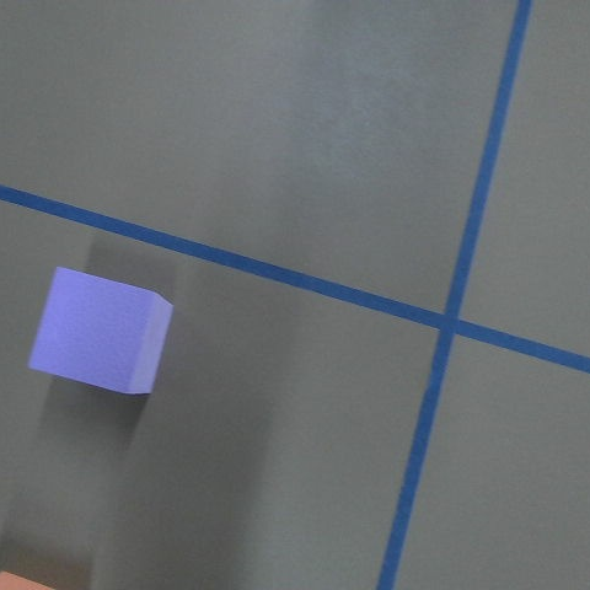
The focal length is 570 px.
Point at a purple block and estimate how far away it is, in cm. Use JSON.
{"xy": [101, 332], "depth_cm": 32.9}
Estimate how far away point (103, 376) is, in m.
0.33
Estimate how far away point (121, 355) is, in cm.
32.7
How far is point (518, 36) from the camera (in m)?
0.41
